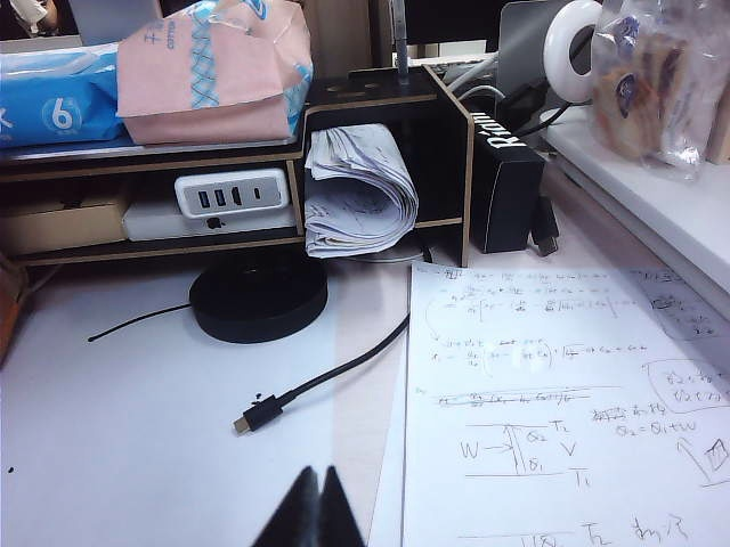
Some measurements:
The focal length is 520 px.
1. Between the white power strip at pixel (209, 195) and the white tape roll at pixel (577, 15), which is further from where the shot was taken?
The white tape roll.
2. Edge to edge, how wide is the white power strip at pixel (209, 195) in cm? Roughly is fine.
3 cm.
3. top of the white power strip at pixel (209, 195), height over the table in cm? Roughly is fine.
9 cm.
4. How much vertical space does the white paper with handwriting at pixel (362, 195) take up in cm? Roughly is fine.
11 cm.
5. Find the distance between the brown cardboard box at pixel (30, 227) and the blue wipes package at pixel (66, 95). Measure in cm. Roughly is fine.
10 cm.
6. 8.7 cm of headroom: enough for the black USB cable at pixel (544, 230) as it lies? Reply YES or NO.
YES.
